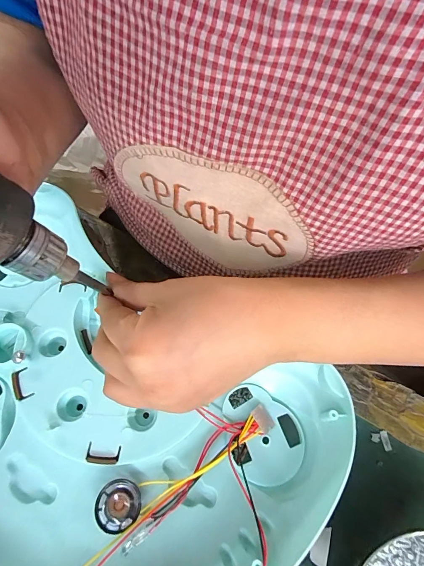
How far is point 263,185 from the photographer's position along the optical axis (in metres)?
0.162

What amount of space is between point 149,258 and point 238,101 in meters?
0.219

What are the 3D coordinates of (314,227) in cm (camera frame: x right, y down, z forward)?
(5.4, -2.9, 16.5)

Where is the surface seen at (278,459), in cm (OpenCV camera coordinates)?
(4.6, 12.1, 21.5)

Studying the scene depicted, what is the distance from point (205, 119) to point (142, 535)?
0.237 meters

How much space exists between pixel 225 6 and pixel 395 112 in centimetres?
7.2

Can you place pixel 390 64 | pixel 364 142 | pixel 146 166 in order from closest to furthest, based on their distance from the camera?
1. pixel 390 64
2. pixel 364 142
3. pixel 146 166

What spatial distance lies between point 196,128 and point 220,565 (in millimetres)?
239

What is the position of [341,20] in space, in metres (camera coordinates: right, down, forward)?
(0.043, -0.086, 0.104)

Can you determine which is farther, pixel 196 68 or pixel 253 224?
pixel 253 224

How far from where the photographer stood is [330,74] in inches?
4.61

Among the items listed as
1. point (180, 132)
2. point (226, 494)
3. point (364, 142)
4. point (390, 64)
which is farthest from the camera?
point (226, 494)

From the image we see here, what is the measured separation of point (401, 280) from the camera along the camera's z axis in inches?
6.40

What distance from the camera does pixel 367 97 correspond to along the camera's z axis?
11.6 centimetres

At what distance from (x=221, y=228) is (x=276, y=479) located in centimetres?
17.1

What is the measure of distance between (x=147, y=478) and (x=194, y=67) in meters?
0.236

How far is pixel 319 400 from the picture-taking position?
22.1 cm

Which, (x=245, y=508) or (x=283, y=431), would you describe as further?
(x=283, y=431)

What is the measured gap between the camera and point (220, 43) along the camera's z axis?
0.390 feet

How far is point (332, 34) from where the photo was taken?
0.108 metres

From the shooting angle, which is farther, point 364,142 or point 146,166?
point 146,166

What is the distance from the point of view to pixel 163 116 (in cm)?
15.1

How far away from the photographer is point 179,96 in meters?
0.138
